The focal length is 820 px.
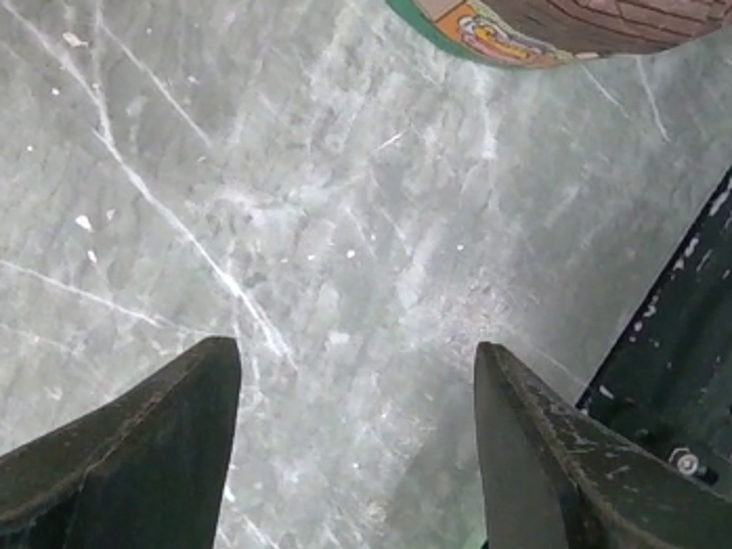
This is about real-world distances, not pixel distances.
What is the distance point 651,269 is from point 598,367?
0.156ft

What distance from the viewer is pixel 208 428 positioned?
129 mm

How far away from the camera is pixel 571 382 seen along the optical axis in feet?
1.148

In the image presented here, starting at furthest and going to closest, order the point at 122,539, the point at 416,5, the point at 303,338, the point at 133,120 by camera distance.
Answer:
the point at 303,338, the point at 133,120, the point at 416,5, the point at 122,539

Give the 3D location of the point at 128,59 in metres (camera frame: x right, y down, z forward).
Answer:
(-0.088, -0.080, 0.307)

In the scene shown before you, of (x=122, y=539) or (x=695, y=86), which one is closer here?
(x=122, y=539)

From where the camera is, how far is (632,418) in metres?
0.351

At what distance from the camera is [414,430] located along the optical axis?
0.345m

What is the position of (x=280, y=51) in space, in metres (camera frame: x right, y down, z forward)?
(-0.033, -0.085, 0.313)

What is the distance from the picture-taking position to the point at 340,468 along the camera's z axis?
0.343 m

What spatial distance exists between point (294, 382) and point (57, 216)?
0.366ft

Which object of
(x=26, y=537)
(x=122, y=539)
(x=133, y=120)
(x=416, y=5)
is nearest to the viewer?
(x=26, y=537)

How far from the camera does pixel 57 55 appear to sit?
30.3 centimetres

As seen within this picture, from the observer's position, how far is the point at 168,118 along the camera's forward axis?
31.2 cm

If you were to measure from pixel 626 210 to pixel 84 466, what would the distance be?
295 millimetres

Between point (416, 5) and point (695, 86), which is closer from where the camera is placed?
point (416, 5)

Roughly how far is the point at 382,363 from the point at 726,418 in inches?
6.07

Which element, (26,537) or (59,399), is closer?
(26,537)

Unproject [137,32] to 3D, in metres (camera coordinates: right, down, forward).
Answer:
(-0.085, -0.090, 0.305)

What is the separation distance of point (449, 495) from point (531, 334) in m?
0.078

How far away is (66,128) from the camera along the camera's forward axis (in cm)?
30.8

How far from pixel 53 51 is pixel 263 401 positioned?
155 millimetres

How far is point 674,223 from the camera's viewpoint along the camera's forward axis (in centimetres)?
34.4
